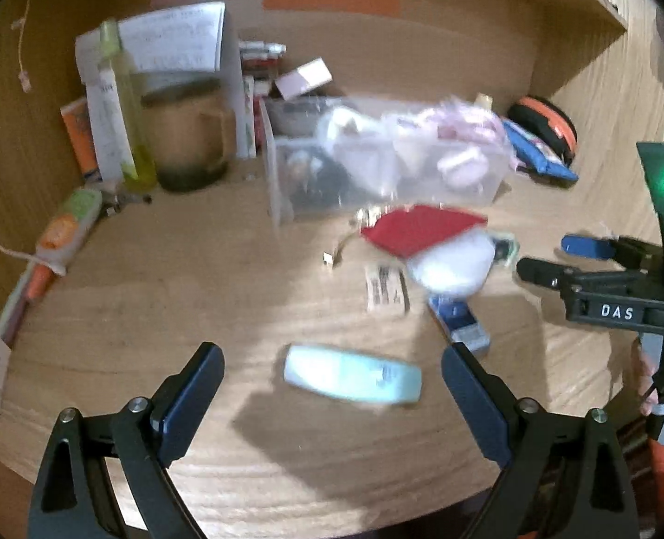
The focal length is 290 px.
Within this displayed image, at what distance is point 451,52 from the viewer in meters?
0.355

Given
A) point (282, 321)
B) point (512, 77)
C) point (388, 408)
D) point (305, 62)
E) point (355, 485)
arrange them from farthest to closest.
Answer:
point (512, 77) > point (305, 62) > point (282, 321) > point (388, 408) > point (355, 485)

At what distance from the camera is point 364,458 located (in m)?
0.116

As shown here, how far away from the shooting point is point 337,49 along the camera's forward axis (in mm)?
343

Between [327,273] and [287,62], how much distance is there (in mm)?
354

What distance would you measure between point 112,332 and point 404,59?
0.521 metres

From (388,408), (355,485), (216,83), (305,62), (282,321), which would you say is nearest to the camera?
(355,485)

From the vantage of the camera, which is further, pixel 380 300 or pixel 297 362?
pixel 380 300

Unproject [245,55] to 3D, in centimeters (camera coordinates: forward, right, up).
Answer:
(24.5, -9.8, 24.2)

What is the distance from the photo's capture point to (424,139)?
0.696ft

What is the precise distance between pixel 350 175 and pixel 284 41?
0.292m

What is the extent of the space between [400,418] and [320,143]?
0.606ft

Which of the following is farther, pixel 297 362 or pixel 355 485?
pixel 297 362

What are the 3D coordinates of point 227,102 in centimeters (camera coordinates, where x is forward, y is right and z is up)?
(28.1, -12.5, 19.8)

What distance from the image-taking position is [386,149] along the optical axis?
0.697 feet

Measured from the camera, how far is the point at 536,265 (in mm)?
164

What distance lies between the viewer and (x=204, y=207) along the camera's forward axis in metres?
0.257

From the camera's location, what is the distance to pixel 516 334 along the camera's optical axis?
17.0 cm

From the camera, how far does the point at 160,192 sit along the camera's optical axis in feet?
0.911

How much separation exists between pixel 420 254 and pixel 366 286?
0.041m

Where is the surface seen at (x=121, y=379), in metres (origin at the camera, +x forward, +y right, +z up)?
(0.130, -0.129, -0.067)

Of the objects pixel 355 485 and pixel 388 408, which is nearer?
pixel 355 485

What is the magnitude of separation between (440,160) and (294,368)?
212 millimetres
